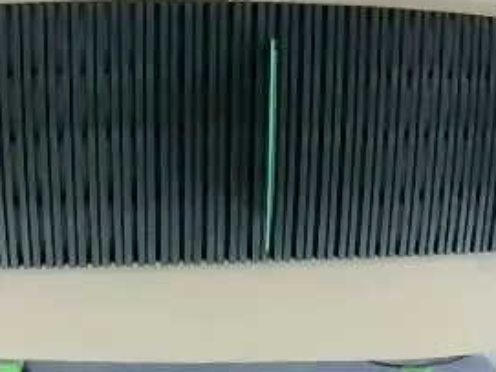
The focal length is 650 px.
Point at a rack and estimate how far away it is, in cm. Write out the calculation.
Location: (108, 136)
Edge pixels: (244, 3), (254, 261)
Size in the image = √((254 − 244)² + (261 − 3)²) = 258 px
True size ≈ 17.6 cm
Distance = focal length × true size ÷ size in the image = 650 × 17.6 ÷ 258 = 44.3 cm
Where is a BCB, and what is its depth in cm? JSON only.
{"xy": [269, 145], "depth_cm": 43.6}
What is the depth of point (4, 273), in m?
0.461
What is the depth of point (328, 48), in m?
0.424
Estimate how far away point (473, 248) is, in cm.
47.2
